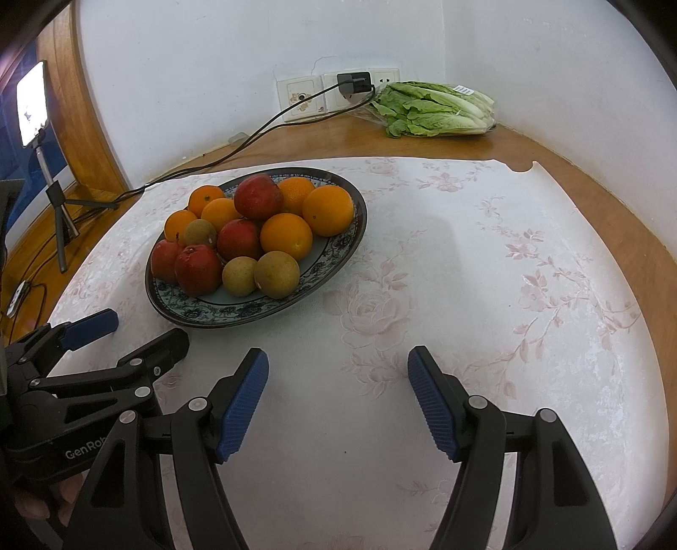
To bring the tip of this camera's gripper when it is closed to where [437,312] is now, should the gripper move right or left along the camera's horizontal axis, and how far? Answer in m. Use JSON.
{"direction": "right", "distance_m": 0.055}

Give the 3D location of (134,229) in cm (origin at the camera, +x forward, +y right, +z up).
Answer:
(25.0, -25.6, 6.9)

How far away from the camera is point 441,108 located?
0.30 meters

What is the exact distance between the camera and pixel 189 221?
175 mm

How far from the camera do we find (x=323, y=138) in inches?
13.91

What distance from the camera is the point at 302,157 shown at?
311 mm

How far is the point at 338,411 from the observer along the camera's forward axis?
112 millimetres

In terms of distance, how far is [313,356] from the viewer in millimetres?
132

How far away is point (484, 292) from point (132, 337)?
24.4 cm

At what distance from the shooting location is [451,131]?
0.31 m

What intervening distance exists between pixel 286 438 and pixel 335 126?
0.45 meters

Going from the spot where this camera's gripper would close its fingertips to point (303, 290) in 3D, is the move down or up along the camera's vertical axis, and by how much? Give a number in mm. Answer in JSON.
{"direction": "up", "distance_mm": 33}

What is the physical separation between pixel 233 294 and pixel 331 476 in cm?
11.3

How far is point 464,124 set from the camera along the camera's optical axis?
295 millimetres

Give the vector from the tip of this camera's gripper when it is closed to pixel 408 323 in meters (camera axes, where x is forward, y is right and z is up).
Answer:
(0.009, 0.037, 0.016)

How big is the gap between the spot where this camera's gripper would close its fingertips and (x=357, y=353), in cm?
0.9

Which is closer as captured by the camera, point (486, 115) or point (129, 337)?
point (129, 337)

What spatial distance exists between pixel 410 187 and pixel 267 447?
22.9 centimetres

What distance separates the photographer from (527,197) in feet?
0.66

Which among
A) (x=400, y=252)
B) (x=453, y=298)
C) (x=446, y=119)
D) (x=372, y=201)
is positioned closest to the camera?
(x=453, y=298)

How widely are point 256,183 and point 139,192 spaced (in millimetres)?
379

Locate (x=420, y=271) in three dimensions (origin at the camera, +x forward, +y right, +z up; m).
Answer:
(0.160, 0.051, 0.008)

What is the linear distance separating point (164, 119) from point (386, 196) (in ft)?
1.41

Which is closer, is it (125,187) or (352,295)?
(352,295)

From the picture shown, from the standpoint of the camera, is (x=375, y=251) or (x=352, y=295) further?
(x=375, y=251)

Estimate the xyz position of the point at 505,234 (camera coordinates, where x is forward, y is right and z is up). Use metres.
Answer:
(0.172, 0.131, 0.039)

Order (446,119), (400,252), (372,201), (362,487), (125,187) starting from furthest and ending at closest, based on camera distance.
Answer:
(125,187) → (446,119) → (372,201) → (400,252) → (362,487)
